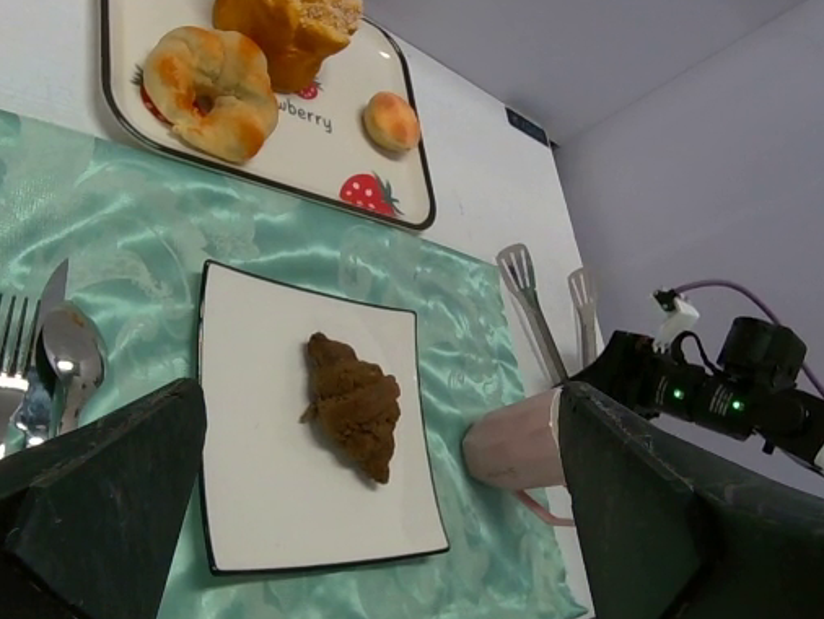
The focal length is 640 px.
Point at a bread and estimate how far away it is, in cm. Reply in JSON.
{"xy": [352, 406], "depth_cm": 48.0}
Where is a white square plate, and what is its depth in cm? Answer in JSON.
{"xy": [253, 482], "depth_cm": 43.2}
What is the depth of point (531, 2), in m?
0.779
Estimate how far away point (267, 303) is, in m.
0.493
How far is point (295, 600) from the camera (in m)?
0.433
